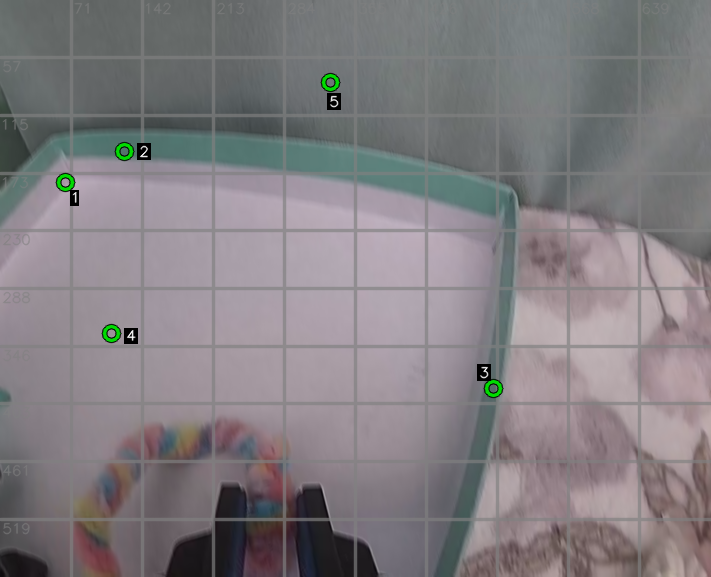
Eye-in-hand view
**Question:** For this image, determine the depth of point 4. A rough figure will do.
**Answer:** Approx. 0.16 m

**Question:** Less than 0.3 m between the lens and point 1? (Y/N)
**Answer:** Y

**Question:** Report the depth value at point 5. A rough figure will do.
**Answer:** Approx. 0.18 m

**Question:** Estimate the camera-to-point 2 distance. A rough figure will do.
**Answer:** Approx. 0.21 m

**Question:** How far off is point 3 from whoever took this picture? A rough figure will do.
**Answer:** Approx. 0.13 m

